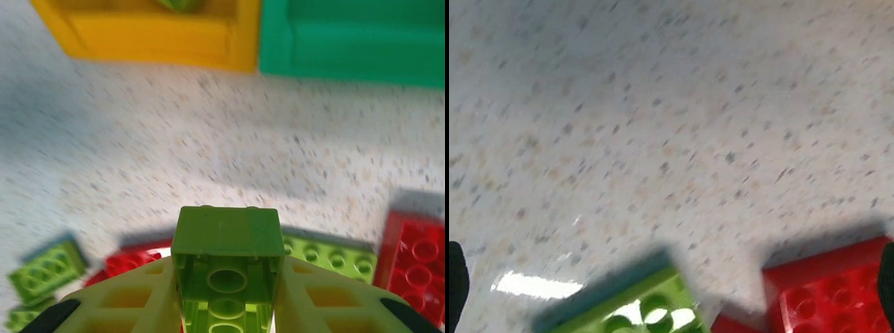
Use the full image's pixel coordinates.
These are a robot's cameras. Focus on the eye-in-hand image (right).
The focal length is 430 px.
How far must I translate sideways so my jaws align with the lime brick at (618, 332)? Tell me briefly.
From here, 20 mm to the left.
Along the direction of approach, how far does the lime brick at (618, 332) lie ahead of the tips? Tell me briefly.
38 mm.
